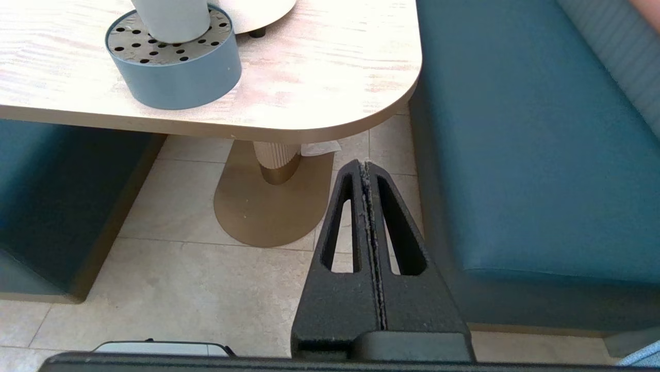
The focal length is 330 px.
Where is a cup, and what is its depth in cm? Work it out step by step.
Pixel: (172, 21)
Opposite edges: (143, 21), (210, 21)
Size in the image = 210 - 143 = 67 px
Actual size ≈ 6.0 cm
Distance = focal length · actual size / size in the image = 330 · 6.0 / 67 = 29.6 cm
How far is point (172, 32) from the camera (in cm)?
30.6
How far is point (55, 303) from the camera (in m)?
0.913
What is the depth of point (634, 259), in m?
0.579
